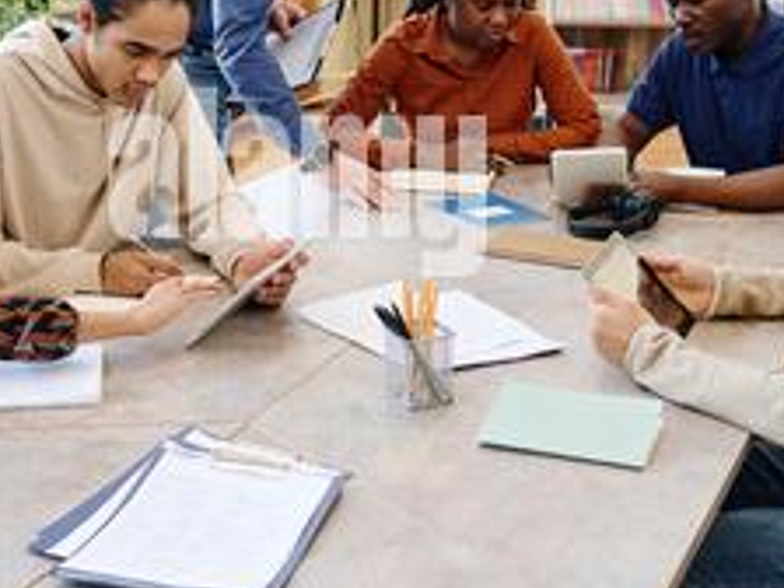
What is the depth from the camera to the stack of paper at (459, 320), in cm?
224.3
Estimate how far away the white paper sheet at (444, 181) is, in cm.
309.2
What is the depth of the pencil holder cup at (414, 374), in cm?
196.0
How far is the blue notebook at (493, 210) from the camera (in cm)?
288.9
